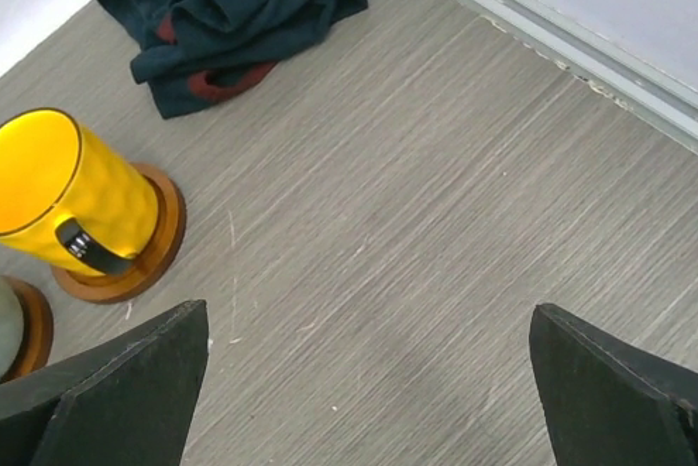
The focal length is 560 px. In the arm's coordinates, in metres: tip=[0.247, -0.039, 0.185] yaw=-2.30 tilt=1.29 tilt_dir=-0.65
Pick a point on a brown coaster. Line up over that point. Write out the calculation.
Brown coaster: at (154, 260)
Going straight down, the gripper lands at: (457, 404)
Gap right in the picture ≈ -0.202 m
Gap up in the picture ≈ 0.101 m
Picture right, in the arm's axes = (cos(yaw), sin(yaw)) = (cos(-2.30), sin(-2.30)) = (-0.666, -0.746)
Picture up, in the arm's axes = (-sin(yaw), cos(yaw)) = (0.746, -0.666)
Move = gap right × picture right + gap up × picture up = -0.202 × (-0.666, -0.746) + 0.101 × (0.746, -0.666) = (0.210, 0.083) m
New position = tip + move = (0.247, -0.039) + (0.210, 0.083) = (0.457, 0.044) m
Distance to move = √(0.210² + 0.083²) = 0.226 m
Lined up already (within 0.02 m)? 0.226 ≥ 0.02, so no
